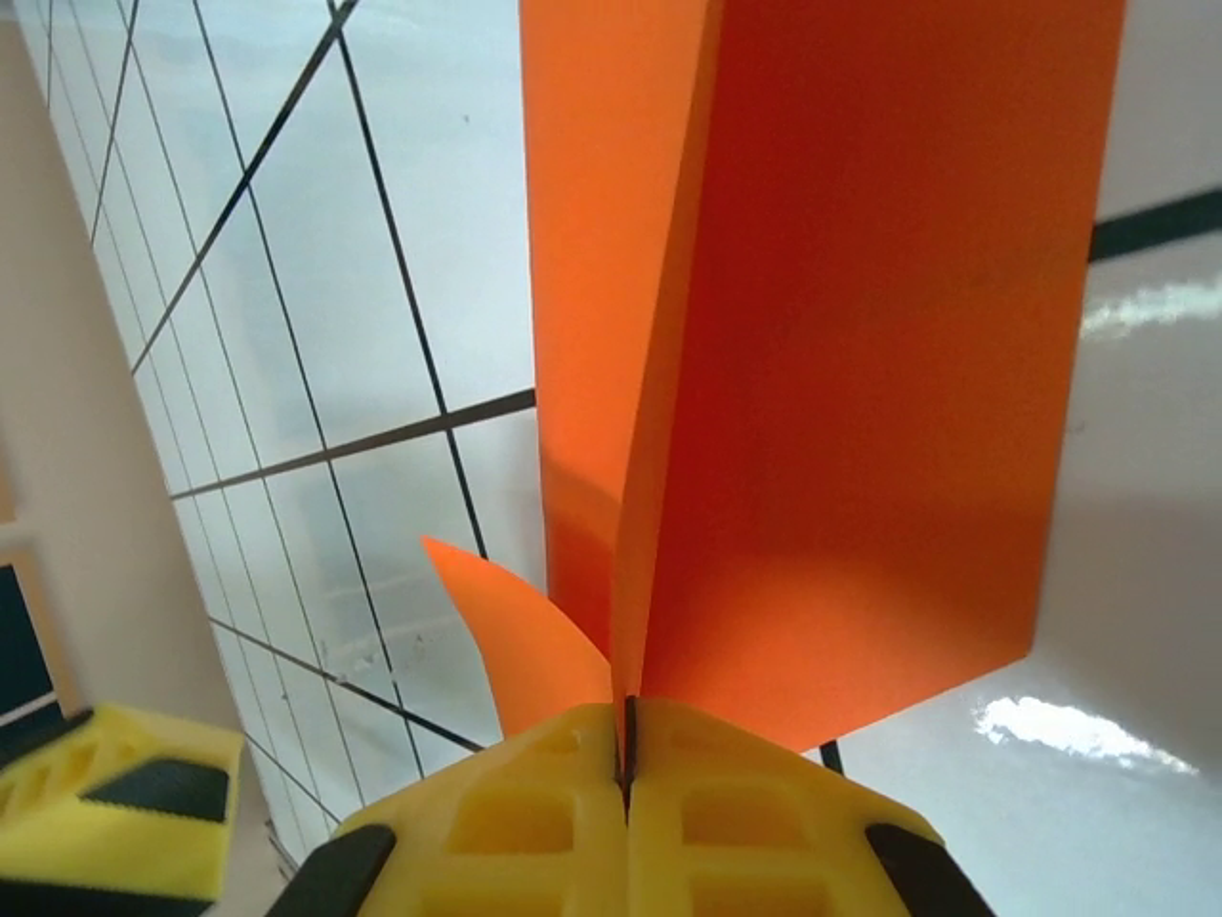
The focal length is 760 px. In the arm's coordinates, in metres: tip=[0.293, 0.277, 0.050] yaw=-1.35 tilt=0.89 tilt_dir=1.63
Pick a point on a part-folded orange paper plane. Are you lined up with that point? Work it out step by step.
Part-folded orange paper plane: at (812, 211)
Going straight down, the gripper lands at: (802, 643)
Gap right in the picture ≈ -0.003 m
Gap up in the picture ≈ 0.062 m
Picture right, in the arm's axes = (cos(yaw), sin(yaw)) = (cos(-1.35), sin(-1.35)) = (0.219, -0.976)
Picture up, in the arm's axes = (-sin(yaw), cos(yaw)) = (0.976, 0.219)
Move = gap right × picture right + gap up × picture up = -0.003 × (0.219, -0.976) + 0.062 × (0.976, 0.219) = (0.060, 0.017) m
New position = tip + move = (0.293, 0.277) + (0.060, 0.017) = (0.353, 0.294) m
Length of the move = √(0.060² + 0.017²) = 0.062 m
Lined up (within 0.02 m)? 0.062 ≥ 0.02, so no
